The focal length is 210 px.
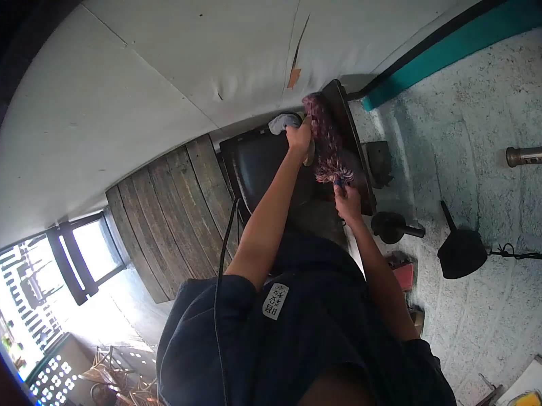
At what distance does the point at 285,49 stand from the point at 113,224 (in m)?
1.40

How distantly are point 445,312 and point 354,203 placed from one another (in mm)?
779

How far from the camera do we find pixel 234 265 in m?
0.33

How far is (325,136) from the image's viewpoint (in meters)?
0.59

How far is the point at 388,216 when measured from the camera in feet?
2.94

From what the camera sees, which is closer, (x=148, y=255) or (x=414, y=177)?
(x=414, y=177)

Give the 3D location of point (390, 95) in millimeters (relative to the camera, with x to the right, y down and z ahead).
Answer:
(476, -450, 662)

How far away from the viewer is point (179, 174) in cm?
76.9

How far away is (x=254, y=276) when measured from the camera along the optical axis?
316 millimetres

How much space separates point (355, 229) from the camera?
1.533ft

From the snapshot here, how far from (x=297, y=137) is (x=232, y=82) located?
21.0cm

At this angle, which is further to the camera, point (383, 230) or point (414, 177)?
point (383, 230)

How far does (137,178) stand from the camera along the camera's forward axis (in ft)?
2.52

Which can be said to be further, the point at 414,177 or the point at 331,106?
the point at 414,177

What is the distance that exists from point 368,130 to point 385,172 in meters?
0.24

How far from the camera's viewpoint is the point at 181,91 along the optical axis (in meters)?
0.37

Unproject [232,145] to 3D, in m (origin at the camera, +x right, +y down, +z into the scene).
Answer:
(-0.191, -0.282, 0.983)

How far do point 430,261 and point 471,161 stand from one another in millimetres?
529

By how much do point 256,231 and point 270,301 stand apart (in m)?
0.13

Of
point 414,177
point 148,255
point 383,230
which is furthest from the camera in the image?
point 383,230

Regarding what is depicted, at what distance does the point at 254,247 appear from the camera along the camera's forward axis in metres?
0.34

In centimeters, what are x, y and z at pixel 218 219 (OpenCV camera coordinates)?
(-20.8, 6.4, 79.8)

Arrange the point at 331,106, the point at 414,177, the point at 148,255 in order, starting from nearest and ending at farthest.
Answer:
the point at 331,106 → the point at 414,177 → the point at 148,255
